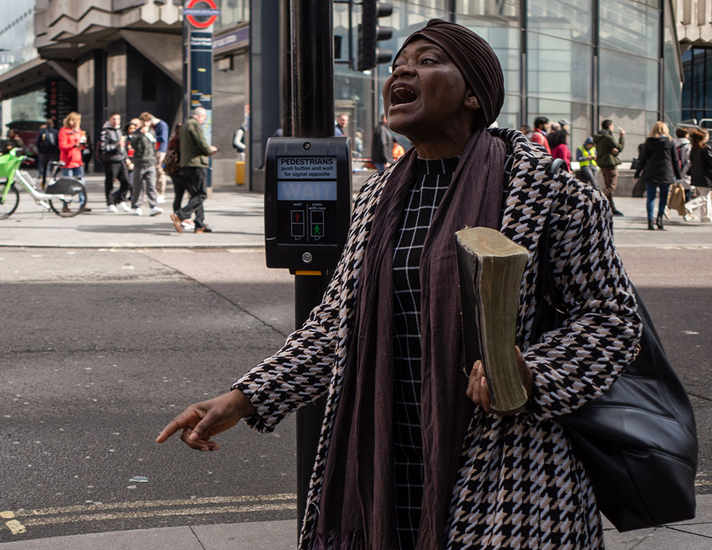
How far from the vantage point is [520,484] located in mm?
1802

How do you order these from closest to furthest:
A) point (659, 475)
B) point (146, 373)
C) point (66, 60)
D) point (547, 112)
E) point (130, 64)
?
point (659, 475), point (146, 373), point (547, 112), point (130, 64), point (66, 60)

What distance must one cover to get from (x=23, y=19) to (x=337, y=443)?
6407 cm

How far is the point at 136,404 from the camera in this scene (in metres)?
5.76

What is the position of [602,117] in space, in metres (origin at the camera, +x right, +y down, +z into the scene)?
(6.69, -4.28, 28.19)

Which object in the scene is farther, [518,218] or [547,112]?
[547,112]

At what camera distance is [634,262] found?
1281 centimetres

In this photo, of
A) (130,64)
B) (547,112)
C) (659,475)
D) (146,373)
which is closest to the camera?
(659,475)

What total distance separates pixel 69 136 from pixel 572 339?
17.7 m

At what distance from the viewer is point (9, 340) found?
7479 mm

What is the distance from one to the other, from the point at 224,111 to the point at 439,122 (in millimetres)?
28708

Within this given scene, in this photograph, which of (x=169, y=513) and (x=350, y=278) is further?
(x=169, y=513)

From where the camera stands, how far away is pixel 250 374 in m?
2.13

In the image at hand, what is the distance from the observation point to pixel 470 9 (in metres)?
25.9

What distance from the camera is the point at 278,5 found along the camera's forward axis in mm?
24403

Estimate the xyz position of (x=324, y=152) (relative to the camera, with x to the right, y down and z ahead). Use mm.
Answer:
(-93, -364, 3097)

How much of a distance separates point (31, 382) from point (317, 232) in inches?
145

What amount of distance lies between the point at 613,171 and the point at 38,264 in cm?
1134

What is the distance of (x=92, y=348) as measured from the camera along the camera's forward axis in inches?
284

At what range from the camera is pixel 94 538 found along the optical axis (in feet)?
12.4

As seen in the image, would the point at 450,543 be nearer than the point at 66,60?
Yes

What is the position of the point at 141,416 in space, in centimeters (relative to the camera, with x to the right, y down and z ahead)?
(-114, 75, 554)

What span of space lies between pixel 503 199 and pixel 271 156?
4.48 feet
